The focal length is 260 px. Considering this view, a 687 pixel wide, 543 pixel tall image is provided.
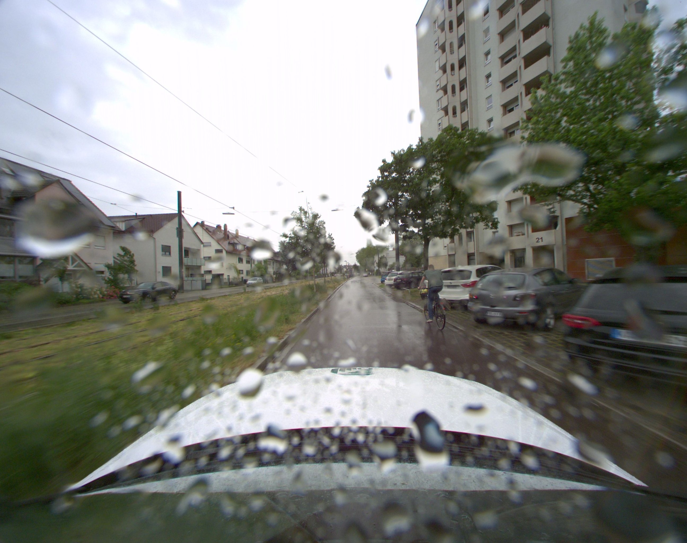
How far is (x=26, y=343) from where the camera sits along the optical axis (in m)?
7.01

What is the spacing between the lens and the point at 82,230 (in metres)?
23.5

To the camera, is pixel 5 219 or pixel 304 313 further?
pixel 5 219

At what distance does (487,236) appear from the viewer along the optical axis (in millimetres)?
30850

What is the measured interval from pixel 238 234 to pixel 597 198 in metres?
65.3

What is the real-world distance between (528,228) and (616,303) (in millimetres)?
27835

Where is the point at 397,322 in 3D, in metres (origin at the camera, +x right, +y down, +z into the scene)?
(1.46, 1.53, 7.59)

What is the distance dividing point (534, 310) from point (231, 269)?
53.3 m

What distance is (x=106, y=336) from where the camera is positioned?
7.48 meters

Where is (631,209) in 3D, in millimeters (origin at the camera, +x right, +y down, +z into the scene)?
(9200, -1932, 8345)

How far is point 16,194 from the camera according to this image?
19389 millimetres

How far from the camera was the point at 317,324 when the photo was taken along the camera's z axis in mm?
7591

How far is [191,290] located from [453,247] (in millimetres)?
33711

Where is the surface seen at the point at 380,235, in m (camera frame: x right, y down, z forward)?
(2.62, -2.80, 20.93)

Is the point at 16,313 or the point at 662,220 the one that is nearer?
the point at 662,220

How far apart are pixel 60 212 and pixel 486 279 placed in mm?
31196

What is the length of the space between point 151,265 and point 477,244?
39893mm

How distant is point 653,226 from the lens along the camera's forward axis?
9.60 metres

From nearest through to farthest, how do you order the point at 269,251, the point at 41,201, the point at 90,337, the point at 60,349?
1. the point at 60,349
2. the point at 90,337
3. the point at 41,201
4. the point at 269,251

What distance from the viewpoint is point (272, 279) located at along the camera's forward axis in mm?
60644

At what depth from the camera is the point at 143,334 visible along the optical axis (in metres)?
7.27

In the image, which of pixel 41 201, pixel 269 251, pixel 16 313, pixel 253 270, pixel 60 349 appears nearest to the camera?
pixel 60 349
